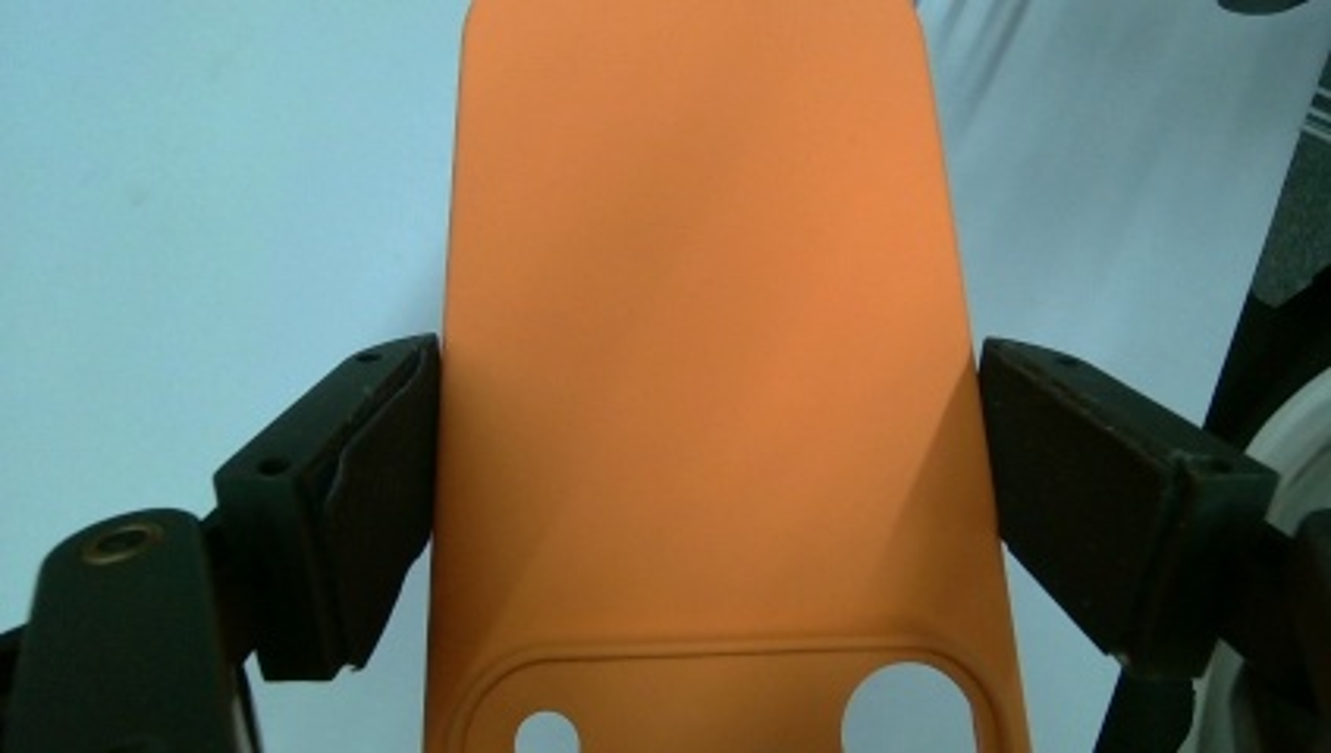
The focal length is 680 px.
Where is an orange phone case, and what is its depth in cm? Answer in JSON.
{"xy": [717, 534], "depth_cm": 8.3}
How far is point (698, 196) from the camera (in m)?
0.09
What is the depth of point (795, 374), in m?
0.09
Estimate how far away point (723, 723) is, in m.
0.08
